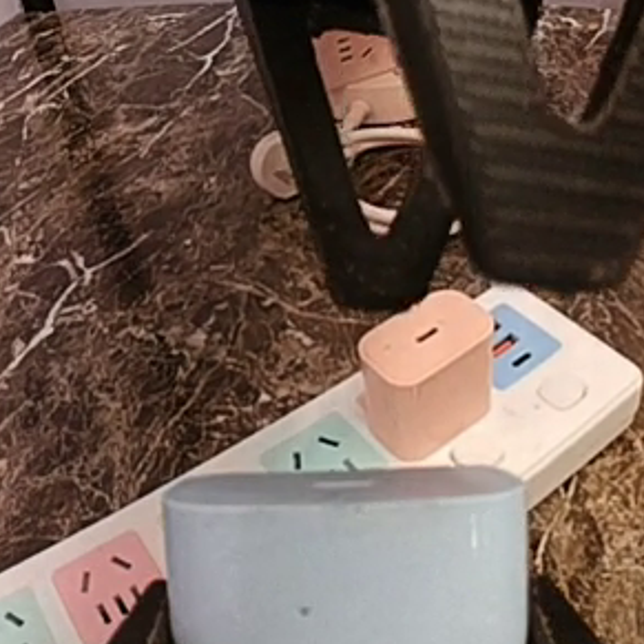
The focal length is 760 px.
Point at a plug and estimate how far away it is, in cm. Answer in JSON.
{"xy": [428, 361], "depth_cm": 23.0}
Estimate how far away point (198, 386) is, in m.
0.326
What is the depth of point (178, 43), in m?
0.653
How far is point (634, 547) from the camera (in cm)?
23.7
